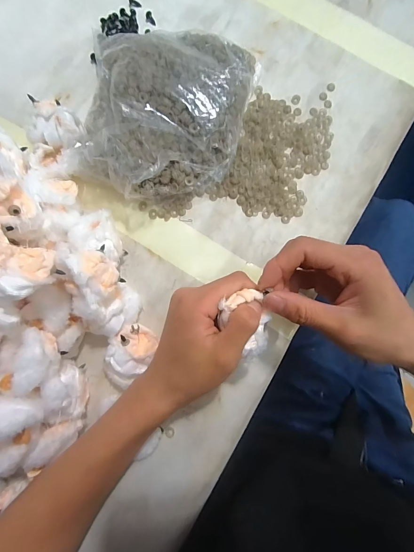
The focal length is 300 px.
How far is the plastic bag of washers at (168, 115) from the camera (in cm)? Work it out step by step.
Edge pixels: (87, 114), (244, 113)
Actual size: about 16.1 cm
Apparent size = sqrt((244 - 87)^2 + (114 - 113)^2) = 157 px
Depth = focal length * actual size / apparent size = 300 * 16.1 / 157 = 30.8 cm
